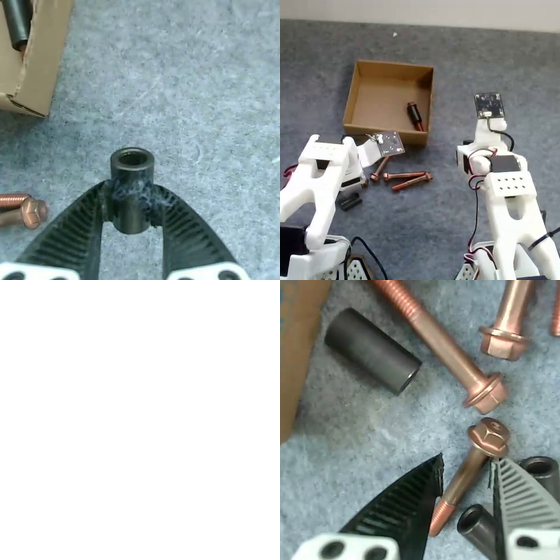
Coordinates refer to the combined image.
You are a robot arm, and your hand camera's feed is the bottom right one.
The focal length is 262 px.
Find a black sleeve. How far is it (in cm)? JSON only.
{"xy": [371, 350], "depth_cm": 9.8}
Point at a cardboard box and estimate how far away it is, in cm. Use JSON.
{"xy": [288, 355], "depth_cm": 9.7}
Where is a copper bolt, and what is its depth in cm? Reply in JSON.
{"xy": [473, 467], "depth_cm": 12.3}
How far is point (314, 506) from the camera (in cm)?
14.7
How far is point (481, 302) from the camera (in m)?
0.102
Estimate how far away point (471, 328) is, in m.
0.106
